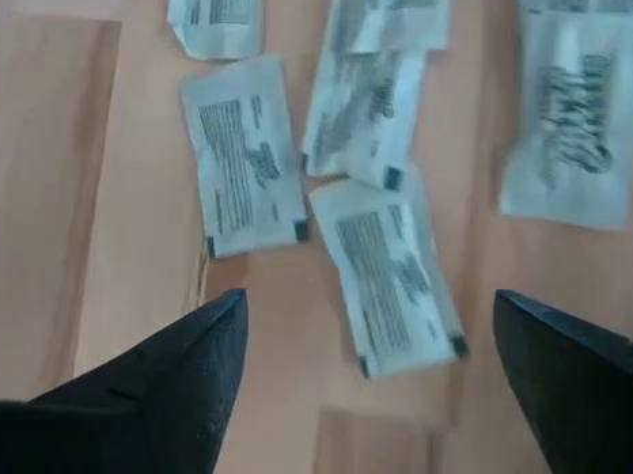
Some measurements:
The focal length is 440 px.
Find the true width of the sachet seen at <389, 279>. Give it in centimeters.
3.1cm
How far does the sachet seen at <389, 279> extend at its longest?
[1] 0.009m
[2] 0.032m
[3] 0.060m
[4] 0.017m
3
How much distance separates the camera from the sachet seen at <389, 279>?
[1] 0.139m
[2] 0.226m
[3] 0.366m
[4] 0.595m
1
